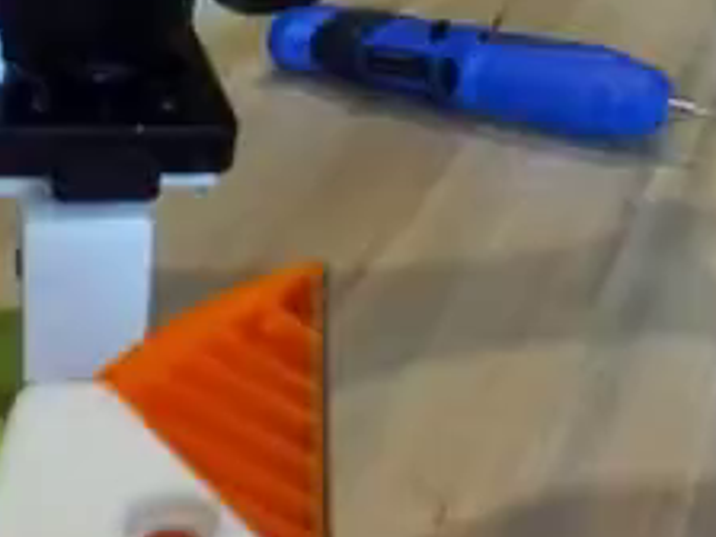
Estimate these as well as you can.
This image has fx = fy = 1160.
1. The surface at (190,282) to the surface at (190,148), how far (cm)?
around 18.7 centimetres
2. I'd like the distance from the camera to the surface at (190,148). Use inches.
around 11.2 inches
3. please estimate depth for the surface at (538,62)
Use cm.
around 56.4 centimetres
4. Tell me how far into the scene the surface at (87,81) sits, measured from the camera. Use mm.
around 286 millimetres
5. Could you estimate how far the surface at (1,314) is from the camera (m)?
around 0.411 metres
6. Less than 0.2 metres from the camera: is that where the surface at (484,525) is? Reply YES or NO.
NO
